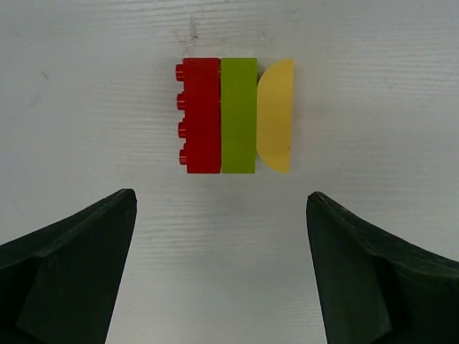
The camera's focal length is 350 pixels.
the red lego @ (200, 73) depth estimate (m) ... 0.184
required lateral move for the red lego @ (200, 73) ... left
the lime green brick @ (239, 72) forward distance from tips along the approach axis (m) ... 0.070
sideways move to the lime green brick @ (239, 72) (m; count right as positive) ... 0.010
